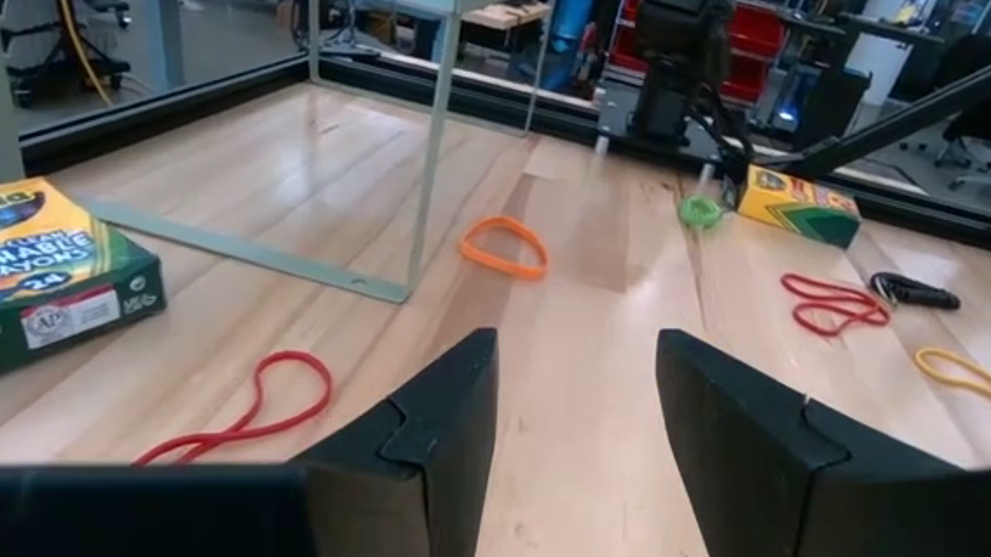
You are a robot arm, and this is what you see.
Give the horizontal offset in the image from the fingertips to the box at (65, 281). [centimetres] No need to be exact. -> 19 centimetres to the left
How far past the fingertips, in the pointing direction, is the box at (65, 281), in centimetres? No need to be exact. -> about 10 centimetres
